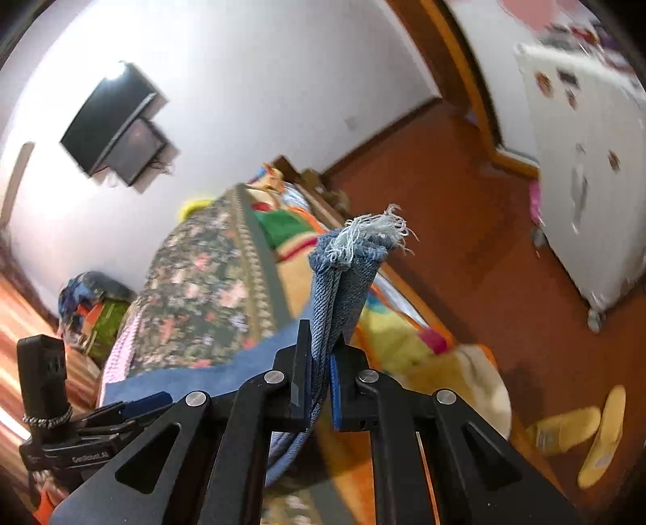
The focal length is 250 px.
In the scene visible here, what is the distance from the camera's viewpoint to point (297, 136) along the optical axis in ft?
5.00

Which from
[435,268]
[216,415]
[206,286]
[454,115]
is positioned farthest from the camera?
[454,115]

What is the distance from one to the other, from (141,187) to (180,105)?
60.3 cm

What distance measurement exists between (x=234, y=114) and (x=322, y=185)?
0.75 m

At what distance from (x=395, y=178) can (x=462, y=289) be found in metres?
0.81

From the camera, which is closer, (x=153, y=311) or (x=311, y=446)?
(x=311, y=446)

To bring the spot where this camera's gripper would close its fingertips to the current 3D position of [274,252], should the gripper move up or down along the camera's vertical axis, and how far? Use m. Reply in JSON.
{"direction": "up", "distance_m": 0.065}

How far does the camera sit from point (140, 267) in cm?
160.6

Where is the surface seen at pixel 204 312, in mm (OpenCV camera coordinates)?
(-205, 81, 424)

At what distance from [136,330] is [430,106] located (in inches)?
92.75

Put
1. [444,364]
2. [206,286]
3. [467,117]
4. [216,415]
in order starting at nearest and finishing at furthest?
1. [216,415]
2. [444,364]
3. [206,286]
4. [467,117]

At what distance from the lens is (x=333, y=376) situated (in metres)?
0.09

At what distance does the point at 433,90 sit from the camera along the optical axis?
5.004ft

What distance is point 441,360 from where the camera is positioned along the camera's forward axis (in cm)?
20.4

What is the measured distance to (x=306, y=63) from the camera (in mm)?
1237

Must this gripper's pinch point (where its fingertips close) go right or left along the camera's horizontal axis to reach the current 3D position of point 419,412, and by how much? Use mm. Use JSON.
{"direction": "right", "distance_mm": 32}

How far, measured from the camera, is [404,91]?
151.9cm

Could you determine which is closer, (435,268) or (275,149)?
(435,268)

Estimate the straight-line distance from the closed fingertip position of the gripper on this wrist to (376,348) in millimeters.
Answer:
135

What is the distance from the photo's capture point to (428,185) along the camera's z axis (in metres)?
1.10

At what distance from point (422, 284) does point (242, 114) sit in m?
1.42

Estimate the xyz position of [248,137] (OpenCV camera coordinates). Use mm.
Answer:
(-433, -843, 1425)

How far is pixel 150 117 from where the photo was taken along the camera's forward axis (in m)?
1.11

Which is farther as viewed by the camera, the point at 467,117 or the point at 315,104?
the point at 315,104

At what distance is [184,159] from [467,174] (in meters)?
1.64

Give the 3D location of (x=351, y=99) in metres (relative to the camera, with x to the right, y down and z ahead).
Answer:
(0.248, -1.192, 1.469)

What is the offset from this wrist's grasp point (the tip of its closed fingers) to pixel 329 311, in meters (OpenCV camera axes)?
(0.004, -0.019, -0.029)
